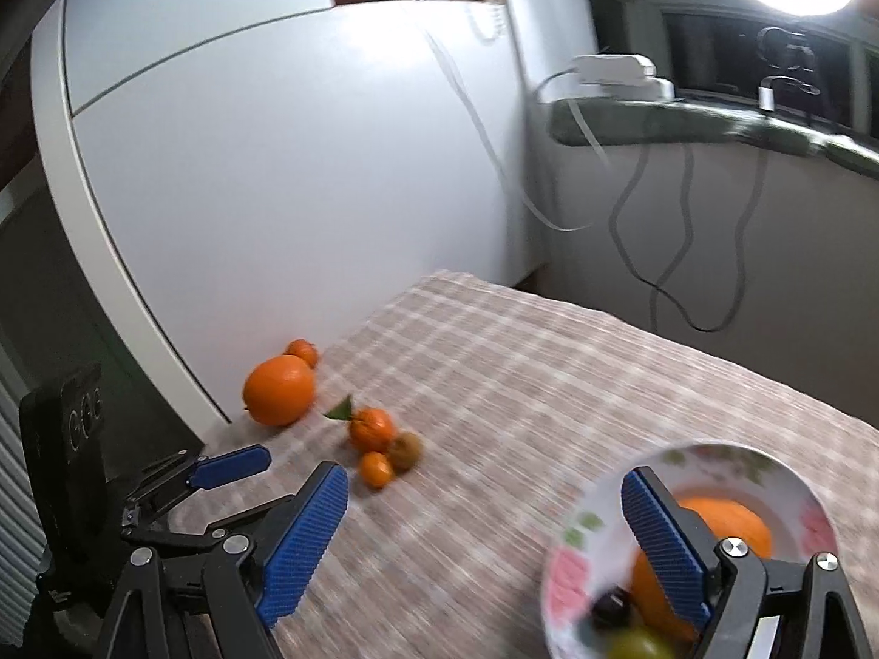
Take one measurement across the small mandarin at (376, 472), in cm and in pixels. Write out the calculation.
Real size ≈ 2.8 cm
Opposite edges: (364, 453), (385, 486)
Apparent size = √((385 - 364)² + (486 - 453)²) = 39 px
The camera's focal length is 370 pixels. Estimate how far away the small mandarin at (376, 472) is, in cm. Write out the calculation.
Distance from the camera = focal length · real size / apparent size = 370 · 2.8 / 39 = 26.6 cm
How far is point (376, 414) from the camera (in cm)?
28.4
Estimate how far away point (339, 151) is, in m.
0.358
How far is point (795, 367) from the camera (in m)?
0.459
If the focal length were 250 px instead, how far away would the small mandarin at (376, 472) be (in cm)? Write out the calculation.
Distance from the camera = focal length · real size / apparent size = 250 · 2.8 / 39 = 17.9 cm
